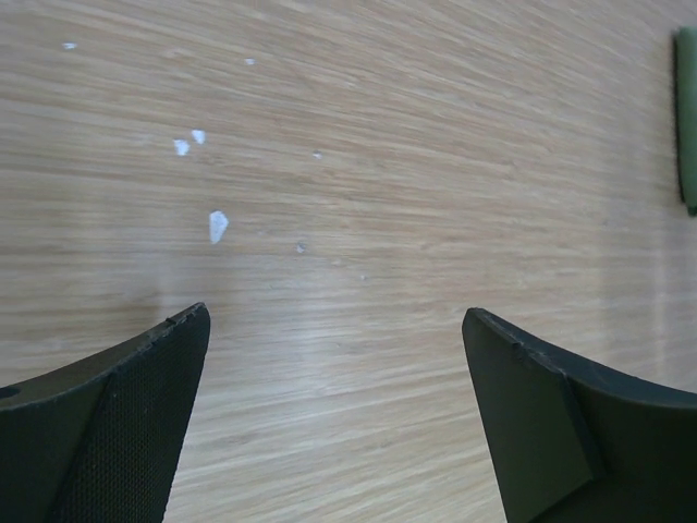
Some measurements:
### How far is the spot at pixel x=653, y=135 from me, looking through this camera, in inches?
18.2 in.

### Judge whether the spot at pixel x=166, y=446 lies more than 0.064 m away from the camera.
Yep.

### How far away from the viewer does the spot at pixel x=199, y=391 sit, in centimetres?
20.7 cm.

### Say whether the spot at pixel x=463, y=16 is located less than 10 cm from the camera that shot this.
Nope.

